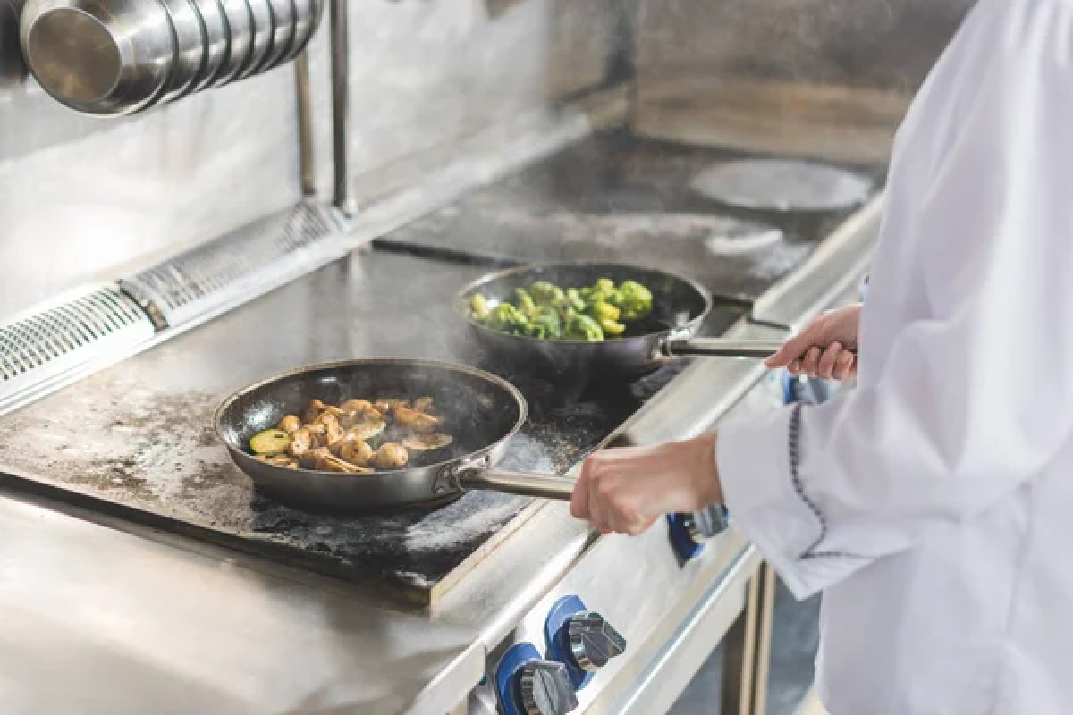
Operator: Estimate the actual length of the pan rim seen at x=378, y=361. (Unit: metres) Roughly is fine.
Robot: 0.3
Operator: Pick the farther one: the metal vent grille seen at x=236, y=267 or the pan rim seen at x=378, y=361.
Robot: metal vent grille
